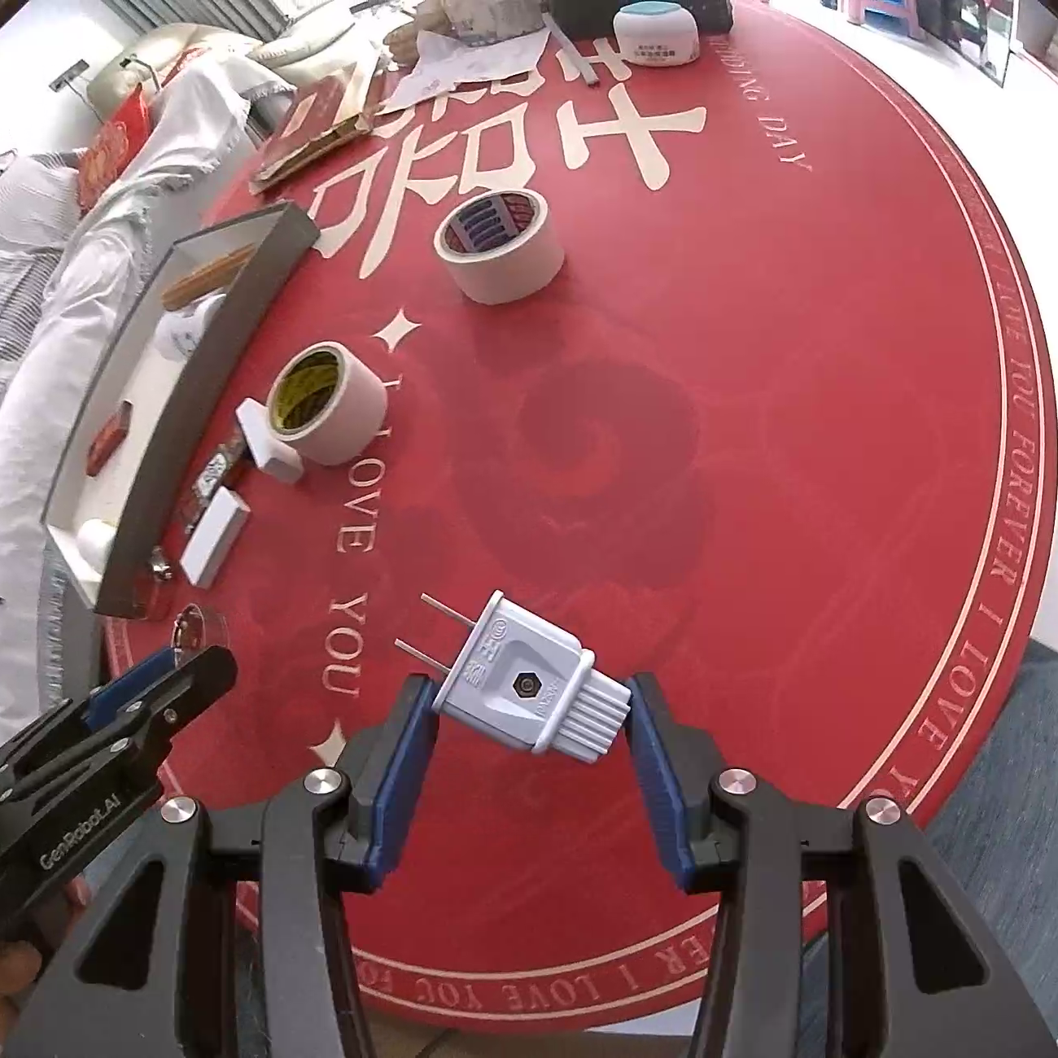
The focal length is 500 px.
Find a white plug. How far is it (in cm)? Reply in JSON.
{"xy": [523, 681], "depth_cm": 11.1}
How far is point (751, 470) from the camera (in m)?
0.157
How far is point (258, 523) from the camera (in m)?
0.221
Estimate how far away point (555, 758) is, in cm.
15.7
